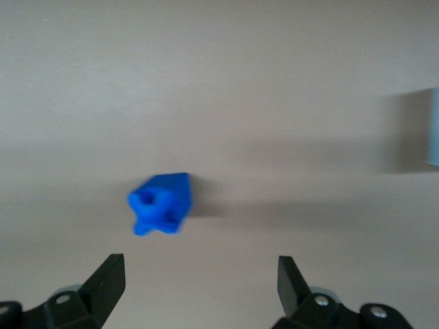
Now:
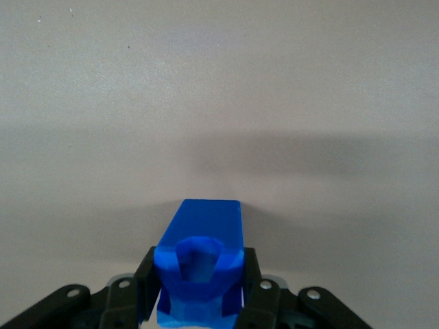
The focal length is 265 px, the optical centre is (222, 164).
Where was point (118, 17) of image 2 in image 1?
[108, 66]
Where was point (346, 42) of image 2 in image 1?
[243, 73]
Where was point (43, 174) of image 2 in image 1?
[67, 163]
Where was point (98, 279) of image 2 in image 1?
[104, 230]
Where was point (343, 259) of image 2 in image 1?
[257, 207]
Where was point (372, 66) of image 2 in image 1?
[261, 86]
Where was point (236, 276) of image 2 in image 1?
[171, 203]
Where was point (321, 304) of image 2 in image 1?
on the gripper
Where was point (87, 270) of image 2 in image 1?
[97, 224]
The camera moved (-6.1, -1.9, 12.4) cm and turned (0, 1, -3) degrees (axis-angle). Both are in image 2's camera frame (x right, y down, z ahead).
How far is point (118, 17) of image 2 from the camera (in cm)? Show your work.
Match in image 1: (108, 66)
Lens distortion: small
Without the rotation = (108, 66) rotated by (0, -1, 3) degrees = (108, 59)
Parallax in y = 59 - 17 = 42 px
Pixels from centre = 59 - 164 = -105 px
Depth = (focal length × move down - pixels from centre × move ahead) / parallax = (265 × (-1.9) - (-105) × 12.4) / 42 = (-503.5 - (-1302)) / 42 = 798.5 / 42 = 19.0 cm
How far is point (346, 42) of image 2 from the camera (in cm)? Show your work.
Match in image 1: (243, 73)
Lens distortion: small
Without the rotation = (243, 73) rotated by (0, -1, 3) degrees = (243, 74)
Parallax in x = 243 - 346 = -103 px
Pixels from centre = 243 - 222 = 21 px
Depth = (focal length × move right - pixels from centre × move ahead) / parallax = (265 × (-6.1) - 21 × 12.4) / (-103) = (-1616.5 - 260.4) / (-103) = -1876.9 / (-103) = 18.2 cm
